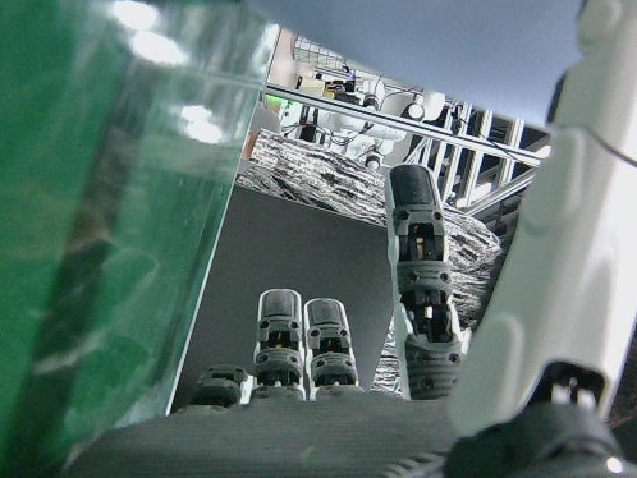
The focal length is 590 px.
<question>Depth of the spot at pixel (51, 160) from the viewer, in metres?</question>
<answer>approx. 0.072 metres</answer>
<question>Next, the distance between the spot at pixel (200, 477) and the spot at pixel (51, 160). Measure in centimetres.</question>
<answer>approx. 4.5 centimetres</answer>
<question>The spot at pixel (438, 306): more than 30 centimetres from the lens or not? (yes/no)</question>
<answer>no</answer>
